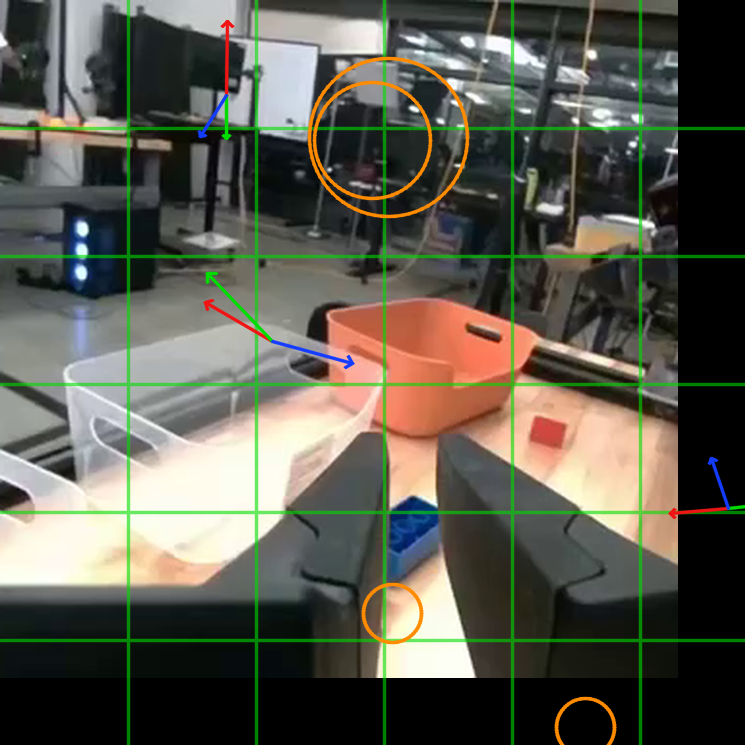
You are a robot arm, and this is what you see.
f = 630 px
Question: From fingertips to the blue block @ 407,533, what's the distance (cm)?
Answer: About 28.1 centimetres

